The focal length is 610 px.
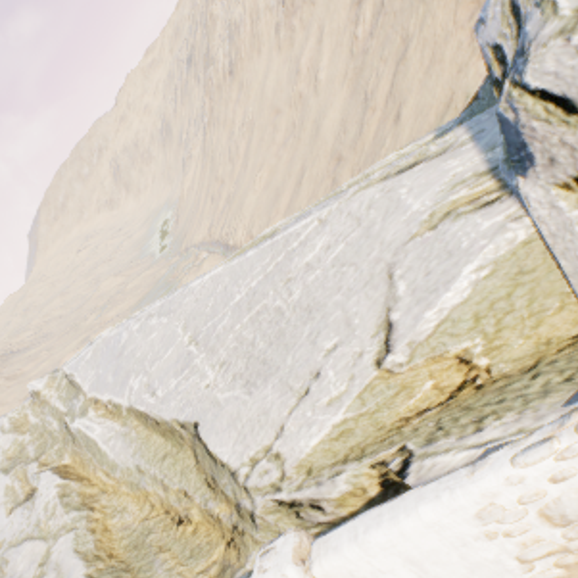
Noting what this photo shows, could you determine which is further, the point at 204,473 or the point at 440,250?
the point at 204,473

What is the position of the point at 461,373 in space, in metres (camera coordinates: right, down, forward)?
(2.10, 1.12, 8.12)

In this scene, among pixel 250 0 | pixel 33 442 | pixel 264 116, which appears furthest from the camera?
pixel 250 0

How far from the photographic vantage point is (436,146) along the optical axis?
386 inches

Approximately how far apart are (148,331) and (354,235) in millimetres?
5840

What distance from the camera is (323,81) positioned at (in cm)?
5196

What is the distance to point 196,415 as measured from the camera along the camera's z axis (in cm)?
1102

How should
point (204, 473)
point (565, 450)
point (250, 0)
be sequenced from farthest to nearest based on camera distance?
point (250, 0), point (204, 473), point (565, 450)

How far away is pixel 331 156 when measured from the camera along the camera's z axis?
149 ft

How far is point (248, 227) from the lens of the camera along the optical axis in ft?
182

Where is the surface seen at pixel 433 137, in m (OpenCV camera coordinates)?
(2.90, -3.09, 14.27)

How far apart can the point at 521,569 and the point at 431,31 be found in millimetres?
34957

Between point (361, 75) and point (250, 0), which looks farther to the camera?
point (250, 0)

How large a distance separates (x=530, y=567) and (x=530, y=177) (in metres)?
3.80

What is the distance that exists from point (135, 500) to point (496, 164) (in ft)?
31.2

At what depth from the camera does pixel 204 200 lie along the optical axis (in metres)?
76.4

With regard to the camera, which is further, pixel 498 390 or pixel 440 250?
pixel 440 250

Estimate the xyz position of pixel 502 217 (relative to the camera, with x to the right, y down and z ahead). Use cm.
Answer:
(247, -78, 808)

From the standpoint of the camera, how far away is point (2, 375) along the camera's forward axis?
73.0 m

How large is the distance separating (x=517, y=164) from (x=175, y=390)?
7420 mm

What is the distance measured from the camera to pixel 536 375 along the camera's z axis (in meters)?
7.41

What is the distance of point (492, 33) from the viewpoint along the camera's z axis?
9.54 m

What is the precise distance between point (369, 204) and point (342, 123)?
37.2 m
